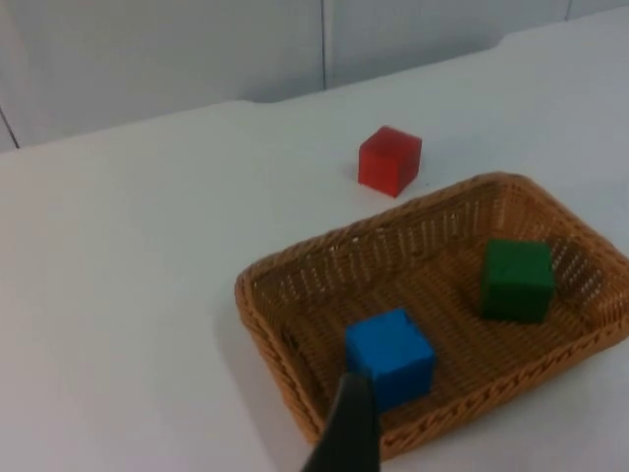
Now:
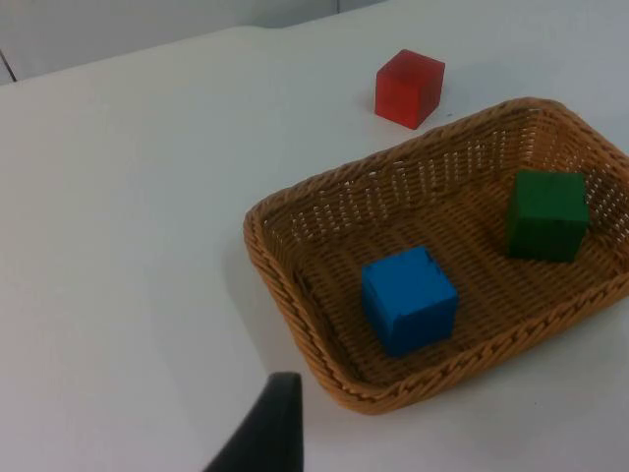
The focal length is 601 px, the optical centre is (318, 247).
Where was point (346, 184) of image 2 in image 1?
[331, 249]
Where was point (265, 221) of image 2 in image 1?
[255, 284]
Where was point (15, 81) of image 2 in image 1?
[17, 147]
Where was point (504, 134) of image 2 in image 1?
[477, 204]
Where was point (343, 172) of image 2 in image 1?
[328, 238]
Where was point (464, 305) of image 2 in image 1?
[441, 363]
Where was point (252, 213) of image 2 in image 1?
[242, 276]
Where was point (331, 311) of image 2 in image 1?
[317, 369]
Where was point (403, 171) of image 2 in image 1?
[384, 238]
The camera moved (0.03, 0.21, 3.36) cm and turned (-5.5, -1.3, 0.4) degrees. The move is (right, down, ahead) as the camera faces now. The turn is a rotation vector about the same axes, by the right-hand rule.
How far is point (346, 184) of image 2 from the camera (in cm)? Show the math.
Match in image 1: (331, 249)
Lens distortion: small
Corrected for the turn = (331, 249) rotated by (5.5, 1.3, -0.4) degrees = (345, 191)
Shift in y = 191 - 184 = 7 px, too small to triangulate
Depth: about 47.5 cm
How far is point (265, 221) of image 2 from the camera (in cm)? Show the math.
Match in image 1: (255, 284)
Lens distortion: small
Corrected for the turn = (255, 284) rotated by (5.5, 1.3, -0.4) degrees = (269, 227)
Shift in y = 227 - 221 = 6 px, too small to triangulate
Depth: about 45.3 cm
